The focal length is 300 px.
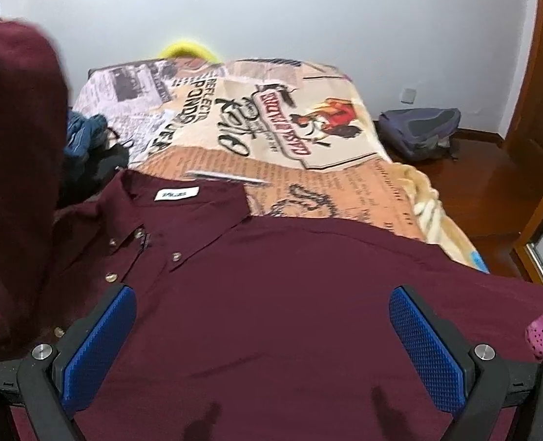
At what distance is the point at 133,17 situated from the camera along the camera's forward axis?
1.158m

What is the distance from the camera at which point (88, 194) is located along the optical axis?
0.402 meters

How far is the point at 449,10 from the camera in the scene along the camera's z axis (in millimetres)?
1145

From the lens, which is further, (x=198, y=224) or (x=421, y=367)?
(x=198, y=224)

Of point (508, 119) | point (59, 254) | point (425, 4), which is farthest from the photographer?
point (508, 119)

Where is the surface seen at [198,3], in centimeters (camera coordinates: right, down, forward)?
(-35.0, -104.9, 115.7)

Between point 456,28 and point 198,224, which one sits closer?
point 198,224

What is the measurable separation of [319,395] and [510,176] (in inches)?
76.51

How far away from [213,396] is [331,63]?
5.249 ft

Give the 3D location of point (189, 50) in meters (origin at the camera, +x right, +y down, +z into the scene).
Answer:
(-0.414, -0.862, 1.316)

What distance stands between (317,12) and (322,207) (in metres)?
1.309

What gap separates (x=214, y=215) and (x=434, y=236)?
0.902 ft

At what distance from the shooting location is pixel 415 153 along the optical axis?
137.5 cm

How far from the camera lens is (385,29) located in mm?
1270

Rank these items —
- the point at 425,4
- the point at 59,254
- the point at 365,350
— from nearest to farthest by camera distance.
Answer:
the point at 365,350, the point at 59,254, the point at 425,4

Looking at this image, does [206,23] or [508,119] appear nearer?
[206,23]

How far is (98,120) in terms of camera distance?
440mm

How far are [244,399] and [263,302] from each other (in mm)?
90

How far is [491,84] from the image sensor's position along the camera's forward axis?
1.435 meters

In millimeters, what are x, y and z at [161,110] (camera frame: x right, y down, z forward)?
(-259, -260, 648)

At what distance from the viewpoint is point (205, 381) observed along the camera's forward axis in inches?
7.58

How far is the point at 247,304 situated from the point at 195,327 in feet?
0.162

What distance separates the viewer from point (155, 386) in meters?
0.186
